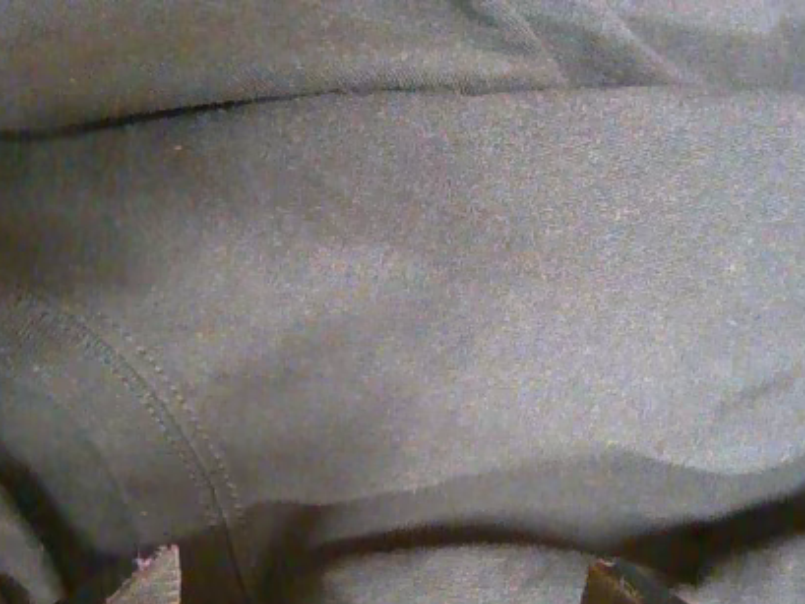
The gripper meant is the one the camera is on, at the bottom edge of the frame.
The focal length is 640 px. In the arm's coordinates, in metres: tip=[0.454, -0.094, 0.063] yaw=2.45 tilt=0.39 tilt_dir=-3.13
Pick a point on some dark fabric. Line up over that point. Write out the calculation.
Dark fabric: pixel (404, 302)
Where the gripper would land: (297, 432)
Offset right in the picture ≈ 0.026 m
Offset up in the picture ≈ 0.032 m
Picture right, in the arm's axes = (cos(yaw), sin(yaw)) = (cos(2.45), sin(2.45)) = (-0.770, 0.638)
Picture up, in the arm's axes = (-sin(yaw), cos(yaw)) = (-0.638, -0.770)
Move = offset right × picture right + offset up × picture up = 0.026 × (-0.770, 0.638) + 0.032 × (-0.638, -0.770) = (-0.040, -0.008) m
Target = tip + move = (0.454, -0.094) + (-0.040, -0.008) = (0.414, -0.102) m
Distance to move = √((-0.040)² + (-0.008)²) = 0.041 m
Lined up to begin with (within 0.02 m)? 0.041 ≥ 0.02, so no
